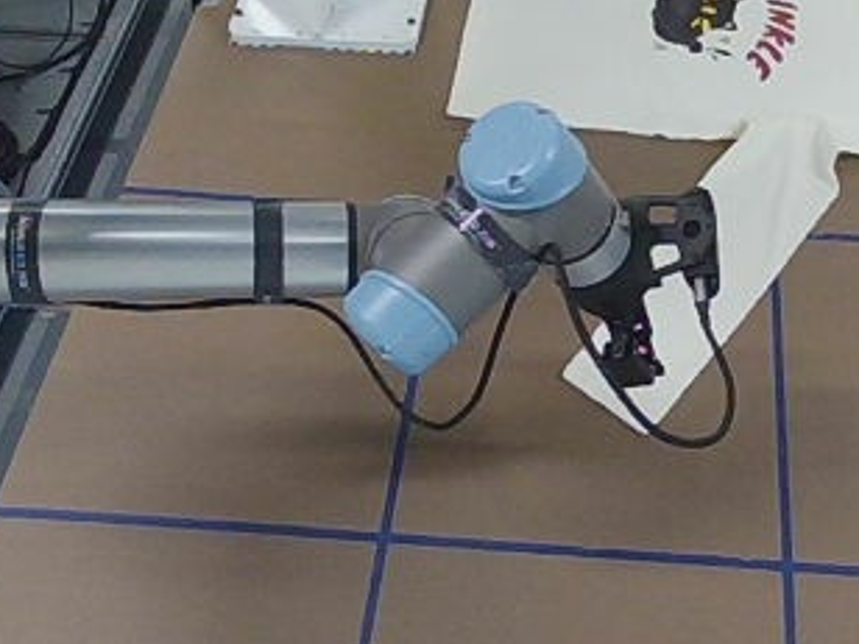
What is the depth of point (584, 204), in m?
0.691
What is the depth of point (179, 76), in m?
1.374
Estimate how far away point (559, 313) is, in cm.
117.1
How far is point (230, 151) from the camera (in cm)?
130.8
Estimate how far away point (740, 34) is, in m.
1.427
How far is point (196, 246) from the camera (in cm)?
74.6
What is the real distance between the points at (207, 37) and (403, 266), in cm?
90.8
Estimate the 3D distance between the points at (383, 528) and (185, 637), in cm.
20.4
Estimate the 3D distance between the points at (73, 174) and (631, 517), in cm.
176.2
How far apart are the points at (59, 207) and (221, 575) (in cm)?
43.9
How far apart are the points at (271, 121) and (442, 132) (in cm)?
22.4
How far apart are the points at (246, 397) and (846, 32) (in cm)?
92.3
